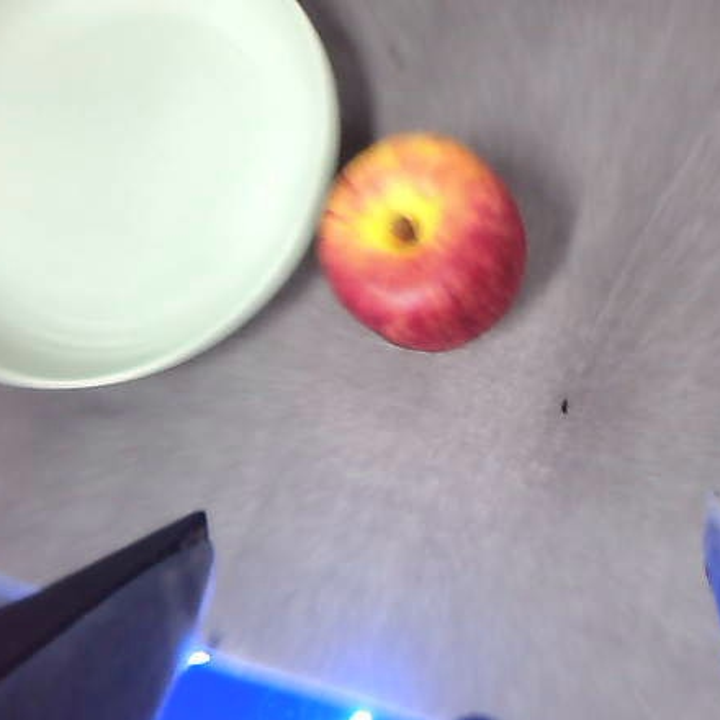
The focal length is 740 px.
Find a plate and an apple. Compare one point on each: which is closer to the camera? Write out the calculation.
Plate: at (110, 182), depth: about 31.2 cm
Apple: at (423, 241), depth: about 23.8 cm
Compare the depths: 23.8 < 31.2
Answer: apple
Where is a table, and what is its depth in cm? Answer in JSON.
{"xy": [665, 328], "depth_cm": 28.7}
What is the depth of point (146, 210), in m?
0.31
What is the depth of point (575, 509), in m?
0.28
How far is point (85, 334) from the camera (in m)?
0.30
